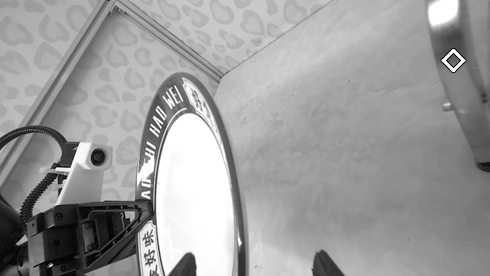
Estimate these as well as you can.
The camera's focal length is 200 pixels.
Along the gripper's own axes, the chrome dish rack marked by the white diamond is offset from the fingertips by 3.8 inches right, 3.1 inches up and 1.6 inches forward.
